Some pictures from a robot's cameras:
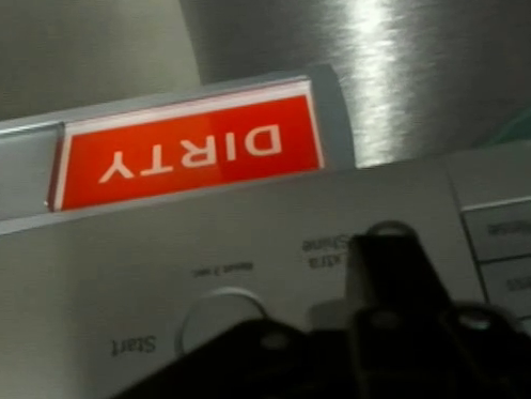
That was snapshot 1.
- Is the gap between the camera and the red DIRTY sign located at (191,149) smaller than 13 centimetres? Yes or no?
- no
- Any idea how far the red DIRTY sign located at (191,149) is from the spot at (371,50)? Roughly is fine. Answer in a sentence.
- It comes to 8 centimetres.
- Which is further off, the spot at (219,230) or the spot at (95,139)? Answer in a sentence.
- That would be the spot at (95,139).
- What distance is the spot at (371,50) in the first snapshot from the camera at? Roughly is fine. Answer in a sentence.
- It's about 27 centimetres away.
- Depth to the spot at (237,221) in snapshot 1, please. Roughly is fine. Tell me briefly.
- About 20 centimetres from the camera.
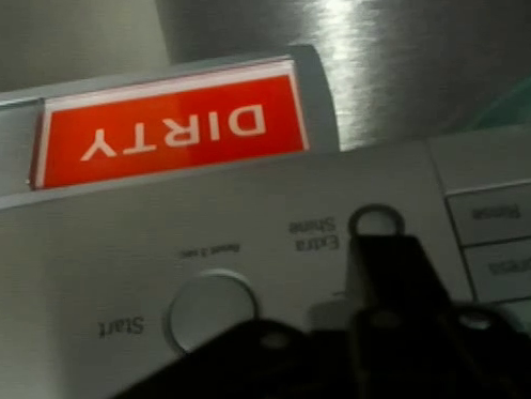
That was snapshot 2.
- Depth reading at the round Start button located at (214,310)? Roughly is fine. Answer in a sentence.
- I'd estimate 18 centimetres.
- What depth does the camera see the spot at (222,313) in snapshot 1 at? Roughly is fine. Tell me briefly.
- 18 centimetres or so.
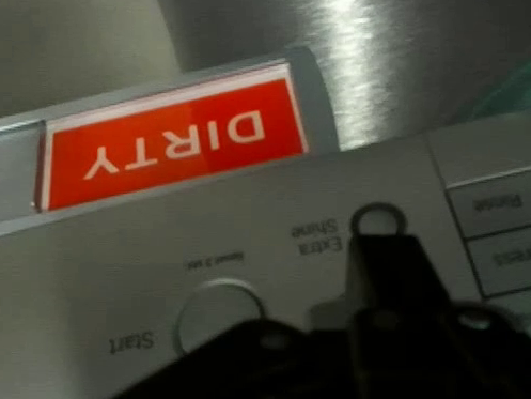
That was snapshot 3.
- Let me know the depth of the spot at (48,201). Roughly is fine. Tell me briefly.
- Somewhere near 22 centimetres.
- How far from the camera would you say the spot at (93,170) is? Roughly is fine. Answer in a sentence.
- It's roughly 23 centimetres from the lens.
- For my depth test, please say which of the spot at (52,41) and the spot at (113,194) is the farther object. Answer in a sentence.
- The spot at (52,41), it's more distant.
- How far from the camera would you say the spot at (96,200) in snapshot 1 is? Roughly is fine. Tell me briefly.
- Around 22 centimetres.
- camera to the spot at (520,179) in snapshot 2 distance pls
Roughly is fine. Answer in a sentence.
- The spot at (520,179) in snapshot 2 sits about 19 centimetres away.
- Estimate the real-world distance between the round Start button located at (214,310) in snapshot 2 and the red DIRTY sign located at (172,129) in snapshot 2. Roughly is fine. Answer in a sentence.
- I'd say 7 centimetres.
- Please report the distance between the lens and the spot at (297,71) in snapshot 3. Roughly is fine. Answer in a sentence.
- The camera is 25 centimetres from the spot at (297,71) in snapshot 3.
